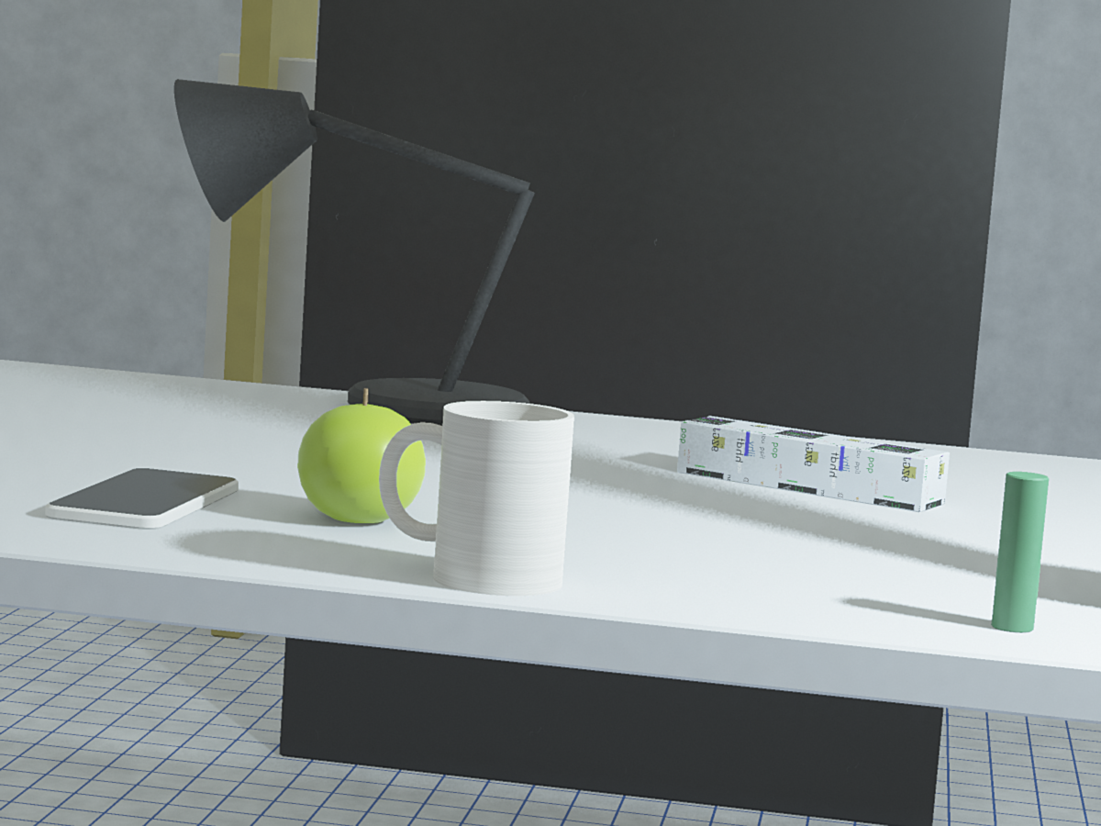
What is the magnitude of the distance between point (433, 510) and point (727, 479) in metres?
0.273

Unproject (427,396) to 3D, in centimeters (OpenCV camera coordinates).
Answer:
(-9.7, -1.3, 188.6)

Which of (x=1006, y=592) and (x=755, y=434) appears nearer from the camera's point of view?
(x=1006, y=592)

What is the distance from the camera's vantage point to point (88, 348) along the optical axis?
4525mm

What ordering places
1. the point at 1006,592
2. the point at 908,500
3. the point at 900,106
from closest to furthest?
the point at 1006,592, the point at 908,500, the point at 900,106

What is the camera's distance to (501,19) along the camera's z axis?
2.876 meters

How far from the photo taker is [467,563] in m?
1.285

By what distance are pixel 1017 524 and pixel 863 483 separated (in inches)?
14.63

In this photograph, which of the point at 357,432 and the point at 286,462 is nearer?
the point at 357,432

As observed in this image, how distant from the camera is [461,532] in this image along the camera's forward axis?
1285 millimetres

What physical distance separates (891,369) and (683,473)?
1.190 meters

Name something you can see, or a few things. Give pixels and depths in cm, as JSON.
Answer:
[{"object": "cylinder", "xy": [1019, 552], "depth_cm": 127.3}, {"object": "phone", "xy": [142, 498], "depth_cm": 143.9}]

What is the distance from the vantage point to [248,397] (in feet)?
6.342

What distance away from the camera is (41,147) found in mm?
4468

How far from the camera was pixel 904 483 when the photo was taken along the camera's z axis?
64.01 inches

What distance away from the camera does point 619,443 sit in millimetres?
1830

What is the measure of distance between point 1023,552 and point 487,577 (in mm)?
285

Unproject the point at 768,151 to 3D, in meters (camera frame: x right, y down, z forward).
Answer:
(0.259, -0.310, 2.847)
